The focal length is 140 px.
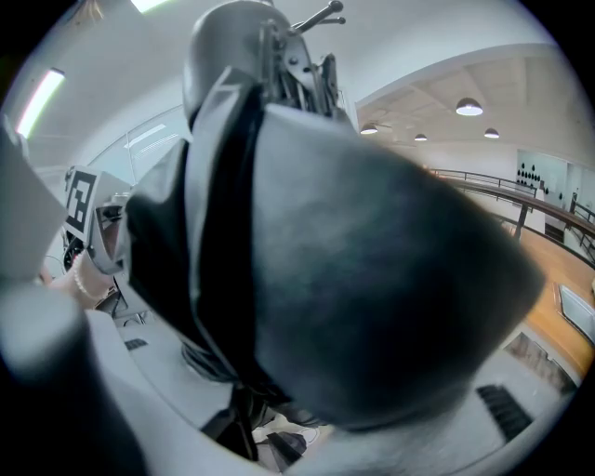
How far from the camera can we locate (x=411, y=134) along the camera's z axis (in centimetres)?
324.6

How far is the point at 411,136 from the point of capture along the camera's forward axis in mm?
3285

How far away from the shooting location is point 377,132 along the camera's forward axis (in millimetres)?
3275

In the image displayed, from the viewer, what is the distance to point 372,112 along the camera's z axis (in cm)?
288.0

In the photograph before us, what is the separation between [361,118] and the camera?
9.957ft
